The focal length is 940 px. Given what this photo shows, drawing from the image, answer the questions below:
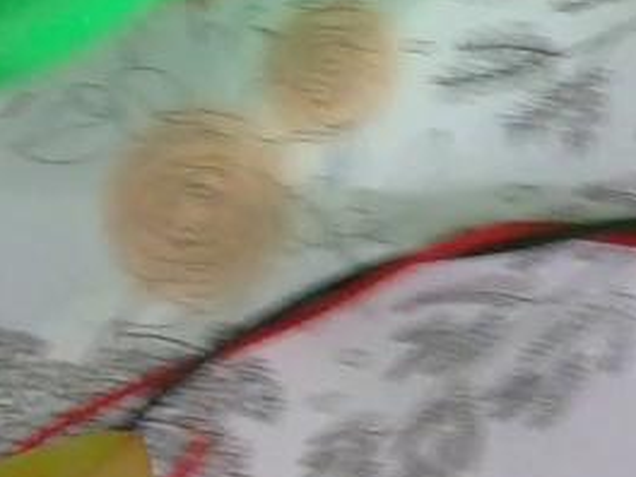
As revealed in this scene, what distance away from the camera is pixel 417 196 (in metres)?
0.19

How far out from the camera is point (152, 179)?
0.21 meters

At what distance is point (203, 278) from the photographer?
8.18 inches

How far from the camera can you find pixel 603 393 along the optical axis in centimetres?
18.3

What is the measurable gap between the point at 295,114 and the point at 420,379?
0.200 feet

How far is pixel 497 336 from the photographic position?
18.9 cm

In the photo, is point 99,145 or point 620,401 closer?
point 620,401

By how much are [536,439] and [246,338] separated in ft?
0.21

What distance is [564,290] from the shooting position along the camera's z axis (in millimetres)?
185

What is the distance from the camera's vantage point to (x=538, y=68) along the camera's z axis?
186 millimetres

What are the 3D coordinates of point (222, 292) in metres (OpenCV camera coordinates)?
(-0.019, 0.011, 0.207)

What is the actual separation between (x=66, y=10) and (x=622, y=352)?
12.5 centimetres

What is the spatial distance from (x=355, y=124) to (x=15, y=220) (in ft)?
0.26

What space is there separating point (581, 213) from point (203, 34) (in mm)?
90

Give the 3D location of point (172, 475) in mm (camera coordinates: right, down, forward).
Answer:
(-30, 49, 211)

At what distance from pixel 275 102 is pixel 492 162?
4.8cm

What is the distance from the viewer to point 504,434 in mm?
189

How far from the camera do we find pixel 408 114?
0.636 feet

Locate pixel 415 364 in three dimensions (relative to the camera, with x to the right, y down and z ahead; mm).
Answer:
(20, 25, 194)

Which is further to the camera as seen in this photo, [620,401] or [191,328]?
[191,328]
